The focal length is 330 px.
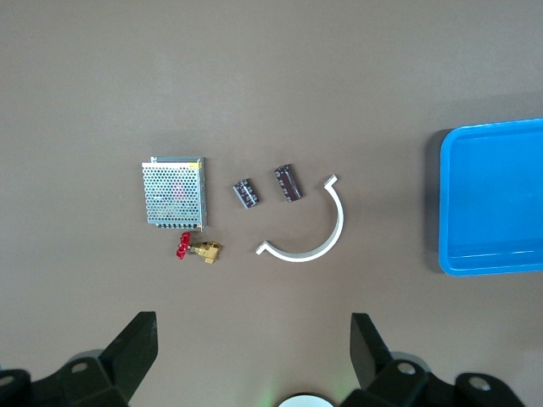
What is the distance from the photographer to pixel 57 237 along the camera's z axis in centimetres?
64.4

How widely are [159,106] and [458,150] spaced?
0.52 m

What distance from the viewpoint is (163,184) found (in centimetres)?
56.9

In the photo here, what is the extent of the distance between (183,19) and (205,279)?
466 mm

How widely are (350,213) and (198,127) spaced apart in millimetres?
311

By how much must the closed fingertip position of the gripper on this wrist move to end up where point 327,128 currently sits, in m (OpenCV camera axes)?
(0.101, -0.198, 0.401)

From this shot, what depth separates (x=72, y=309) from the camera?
0.68 meters

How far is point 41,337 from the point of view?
703 millimetres

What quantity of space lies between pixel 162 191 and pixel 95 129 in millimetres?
170

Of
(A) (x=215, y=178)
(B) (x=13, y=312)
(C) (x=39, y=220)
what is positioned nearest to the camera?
(A) (x=215, y=178)

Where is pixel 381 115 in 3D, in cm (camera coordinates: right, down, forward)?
(18.1, -15.5, 55.4)

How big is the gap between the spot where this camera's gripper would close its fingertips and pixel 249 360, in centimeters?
58.7

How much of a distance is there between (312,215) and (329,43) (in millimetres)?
292

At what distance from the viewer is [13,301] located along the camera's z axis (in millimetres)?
685

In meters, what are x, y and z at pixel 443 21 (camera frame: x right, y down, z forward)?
(0.267, -0.293, 0.514)

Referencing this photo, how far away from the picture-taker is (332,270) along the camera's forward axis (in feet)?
2.06

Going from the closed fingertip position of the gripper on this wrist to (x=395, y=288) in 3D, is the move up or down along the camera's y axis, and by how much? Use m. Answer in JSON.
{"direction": "down", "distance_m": 0.095}

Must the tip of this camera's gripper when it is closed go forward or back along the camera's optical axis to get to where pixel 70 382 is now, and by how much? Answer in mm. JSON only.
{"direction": "back", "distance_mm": 67}

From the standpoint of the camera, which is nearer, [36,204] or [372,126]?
[372,126]

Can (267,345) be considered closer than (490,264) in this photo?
No

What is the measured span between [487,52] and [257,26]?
1.217 ft

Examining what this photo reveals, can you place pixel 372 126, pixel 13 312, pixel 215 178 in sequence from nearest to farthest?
1. pixel 372 126
2. pixel 215 178
3. pixel 13 312

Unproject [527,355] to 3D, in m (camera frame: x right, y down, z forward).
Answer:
(0.502, 0.295, 0.648)

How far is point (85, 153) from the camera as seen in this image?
59.9cm

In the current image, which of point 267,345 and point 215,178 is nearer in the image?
point 215,178

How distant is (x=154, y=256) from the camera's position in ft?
2.11

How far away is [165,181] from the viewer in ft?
1.86
